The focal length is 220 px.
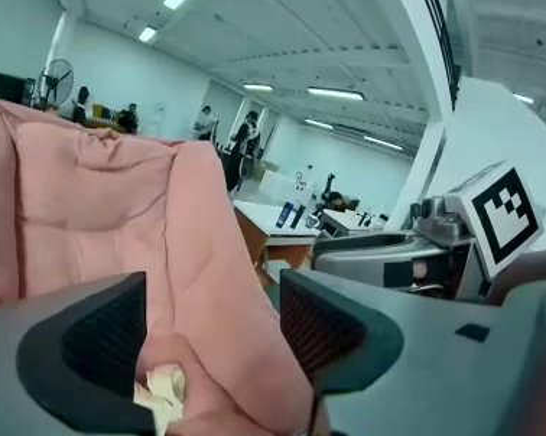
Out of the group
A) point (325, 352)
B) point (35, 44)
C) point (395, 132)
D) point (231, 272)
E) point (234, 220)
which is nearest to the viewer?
point (325, 352)

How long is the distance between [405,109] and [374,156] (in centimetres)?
137.5

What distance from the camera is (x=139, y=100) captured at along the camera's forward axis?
3771 mm

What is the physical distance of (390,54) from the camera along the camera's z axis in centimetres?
216.4

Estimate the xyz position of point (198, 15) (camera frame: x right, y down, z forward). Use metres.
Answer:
(-1.013, -3.233, 2.395)

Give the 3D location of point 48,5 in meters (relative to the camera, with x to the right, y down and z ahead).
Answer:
(-3.157, -3.065, 1.072)

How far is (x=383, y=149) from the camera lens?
4.90m

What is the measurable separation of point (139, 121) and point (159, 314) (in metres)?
5.04

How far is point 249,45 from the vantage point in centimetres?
320.2

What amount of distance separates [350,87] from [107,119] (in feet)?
17.19

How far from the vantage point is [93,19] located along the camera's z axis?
2.29 metres

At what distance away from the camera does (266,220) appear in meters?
1.59

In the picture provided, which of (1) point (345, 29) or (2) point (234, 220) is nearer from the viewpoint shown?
(2) point (234, 220)

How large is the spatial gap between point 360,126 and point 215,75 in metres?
3.53

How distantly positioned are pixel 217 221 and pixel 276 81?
15.462 feet

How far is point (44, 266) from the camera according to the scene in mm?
282

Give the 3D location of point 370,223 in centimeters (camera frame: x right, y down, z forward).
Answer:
(124.4, 9.1, 285.5)

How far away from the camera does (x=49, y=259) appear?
0.29 meters

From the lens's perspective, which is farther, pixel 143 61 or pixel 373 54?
pixel 143 61

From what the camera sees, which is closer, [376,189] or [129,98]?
[129,98]

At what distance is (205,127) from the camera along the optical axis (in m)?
4.40

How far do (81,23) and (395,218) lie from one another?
7118 mm

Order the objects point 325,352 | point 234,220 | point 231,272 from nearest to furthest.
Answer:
1. point 325,352
2. point 231,272
3. point 234,220
